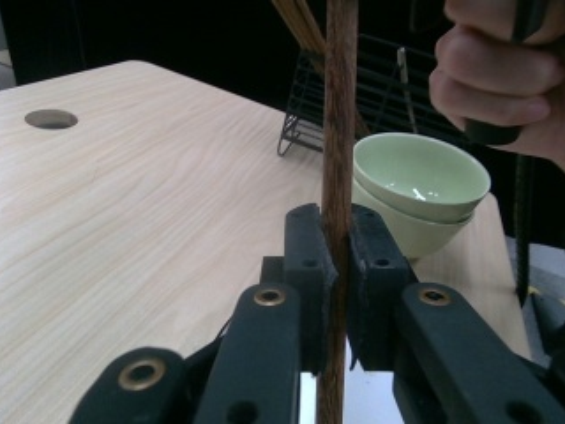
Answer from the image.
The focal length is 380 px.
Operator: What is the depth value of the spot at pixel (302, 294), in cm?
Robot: I'd say 7.8 centimetres.
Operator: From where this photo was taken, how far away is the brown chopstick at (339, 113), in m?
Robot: About 0.091 metres.
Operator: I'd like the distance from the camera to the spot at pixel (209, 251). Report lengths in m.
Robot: Maybe 0.314 metres.
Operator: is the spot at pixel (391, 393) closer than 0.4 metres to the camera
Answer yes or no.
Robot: Yes.
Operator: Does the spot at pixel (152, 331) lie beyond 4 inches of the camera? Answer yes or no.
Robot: Yes.
